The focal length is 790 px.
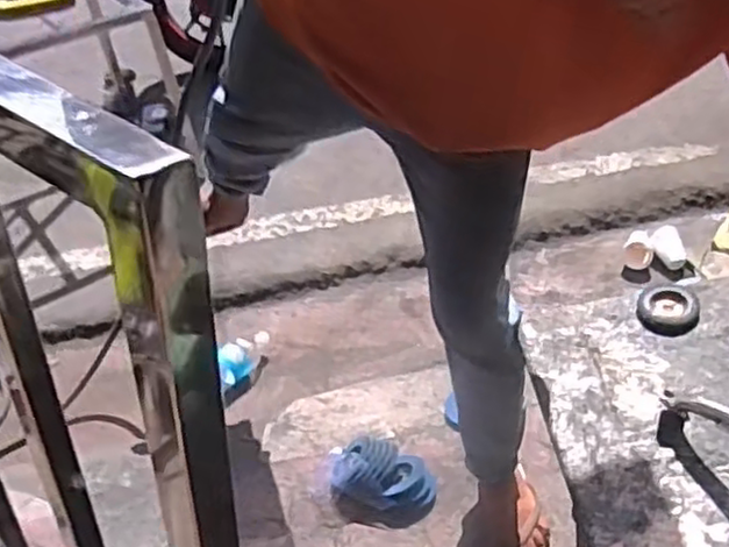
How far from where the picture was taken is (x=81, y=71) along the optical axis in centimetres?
276.3

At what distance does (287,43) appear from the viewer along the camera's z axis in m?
0.96

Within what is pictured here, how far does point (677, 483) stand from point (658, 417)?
94 millimetres

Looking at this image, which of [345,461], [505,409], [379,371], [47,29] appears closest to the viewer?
[505,409]

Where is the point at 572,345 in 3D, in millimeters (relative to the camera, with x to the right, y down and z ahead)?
(283, 97, 1034)

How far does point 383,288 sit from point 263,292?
31.7cm

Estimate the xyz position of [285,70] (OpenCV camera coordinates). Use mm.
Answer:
(-86, -233, 1001)

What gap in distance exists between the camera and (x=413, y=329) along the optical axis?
1.95m

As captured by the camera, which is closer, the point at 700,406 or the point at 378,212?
the point at 700,406

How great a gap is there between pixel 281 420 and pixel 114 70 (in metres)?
1.67

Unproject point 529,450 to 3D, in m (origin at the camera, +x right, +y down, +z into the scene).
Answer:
(0.291, 0.313, 1.331)

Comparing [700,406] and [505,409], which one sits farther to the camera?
[505,409]

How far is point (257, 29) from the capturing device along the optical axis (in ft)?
3.21

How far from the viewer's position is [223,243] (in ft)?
7.20

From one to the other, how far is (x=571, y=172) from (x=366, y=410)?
3.701ft

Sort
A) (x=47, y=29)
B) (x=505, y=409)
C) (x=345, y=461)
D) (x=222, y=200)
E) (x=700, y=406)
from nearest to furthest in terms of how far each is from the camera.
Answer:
(x=700, y=406) < (x=505, y=409) < (x=345, y=461) < (x=222, y=200) < (x=47, y=29)

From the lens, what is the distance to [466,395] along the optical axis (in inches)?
45.52

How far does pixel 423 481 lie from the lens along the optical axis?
4.416ft

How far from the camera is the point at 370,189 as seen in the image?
254.3 centimetres

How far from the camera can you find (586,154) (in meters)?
2.40

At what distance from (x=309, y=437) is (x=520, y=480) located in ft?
1.38

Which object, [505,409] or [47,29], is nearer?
[505,409]

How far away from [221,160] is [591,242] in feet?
3.70
